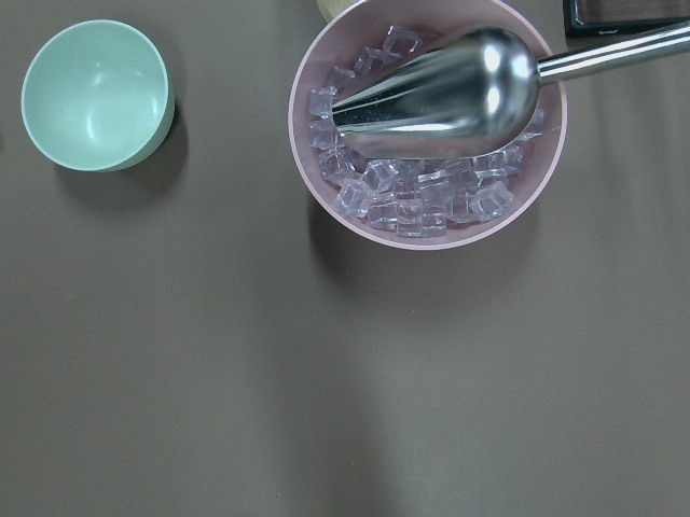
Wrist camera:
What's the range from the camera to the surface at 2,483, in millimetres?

462 millimetres

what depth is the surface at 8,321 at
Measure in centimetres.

47.5 centimetres

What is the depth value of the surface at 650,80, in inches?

17.3 inches

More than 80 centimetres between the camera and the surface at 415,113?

no

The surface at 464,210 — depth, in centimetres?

38.9 centimetres

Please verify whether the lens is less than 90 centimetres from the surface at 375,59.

yes

